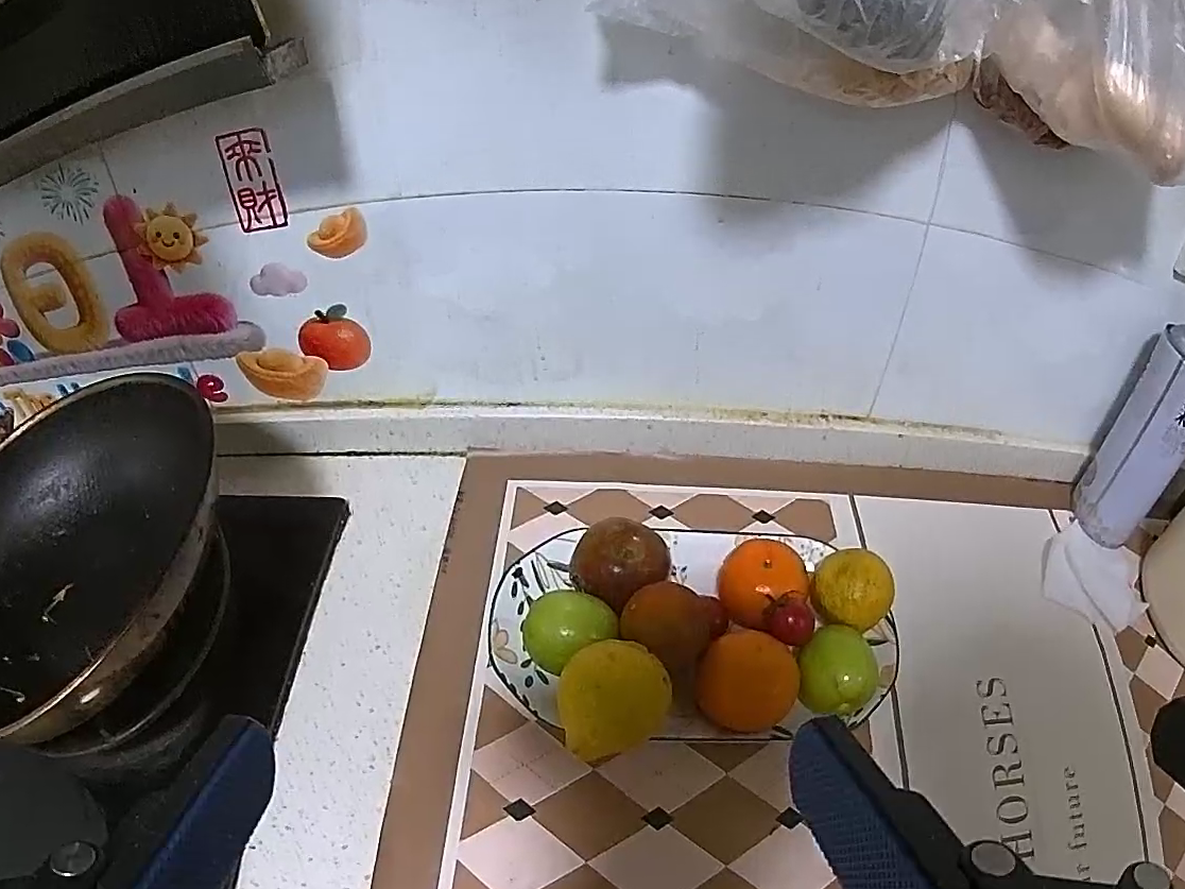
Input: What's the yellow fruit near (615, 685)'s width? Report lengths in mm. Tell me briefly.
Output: 61 millimeters, roughly.
